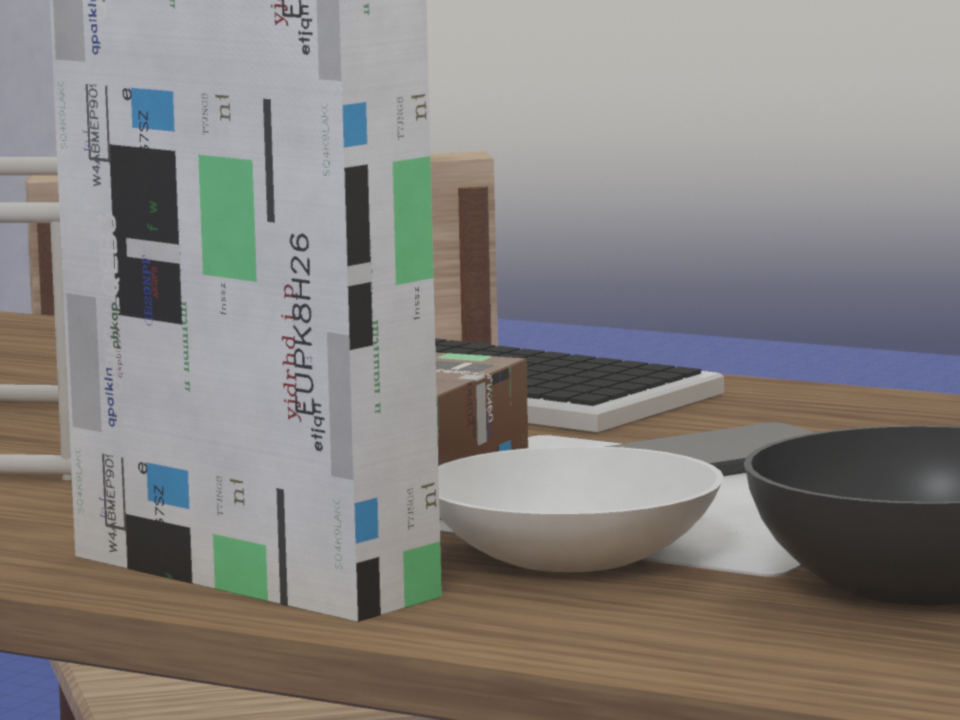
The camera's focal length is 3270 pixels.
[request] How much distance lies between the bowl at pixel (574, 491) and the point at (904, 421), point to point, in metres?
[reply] Approximately 0.31m
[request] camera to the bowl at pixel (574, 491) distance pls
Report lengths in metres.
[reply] Approximately 1.61m
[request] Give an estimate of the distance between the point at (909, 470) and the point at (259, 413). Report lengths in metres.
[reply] Approximately 0.32m
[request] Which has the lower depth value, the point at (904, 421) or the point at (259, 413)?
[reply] The point at (259, 413)
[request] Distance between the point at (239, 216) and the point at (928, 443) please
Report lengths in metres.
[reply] Approximately 0.35m
